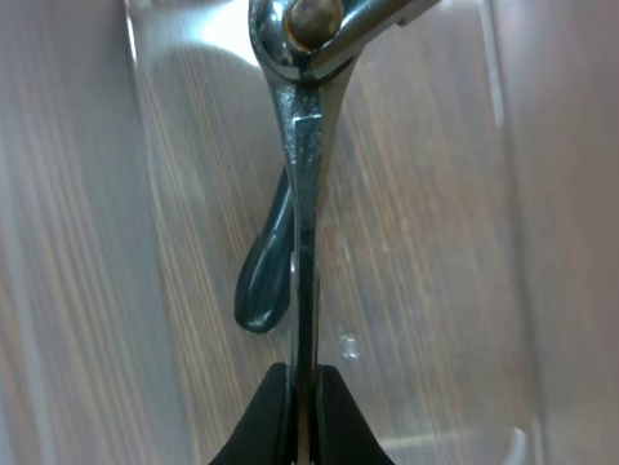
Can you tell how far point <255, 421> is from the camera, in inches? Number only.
2.6

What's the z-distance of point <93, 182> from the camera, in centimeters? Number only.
19.1

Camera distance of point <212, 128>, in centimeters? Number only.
19.0

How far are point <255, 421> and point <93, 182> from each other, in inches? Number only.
6.5

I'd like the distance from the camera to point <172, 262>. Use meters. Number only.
0.193

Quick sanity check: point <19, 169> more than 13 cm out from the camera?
yes

